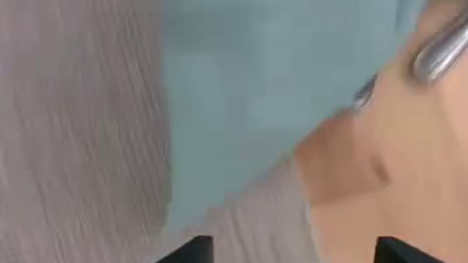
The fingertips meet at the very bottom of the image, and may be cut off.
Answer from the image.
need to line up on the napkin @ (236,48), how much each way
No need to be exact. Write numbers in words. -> left: three centimetres, up: four centimetres
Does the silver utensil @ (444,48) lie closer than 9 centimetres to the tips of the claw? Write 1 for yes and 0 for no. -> 0
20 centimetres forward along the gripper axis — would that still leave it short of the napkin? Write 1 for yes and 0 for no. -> 0
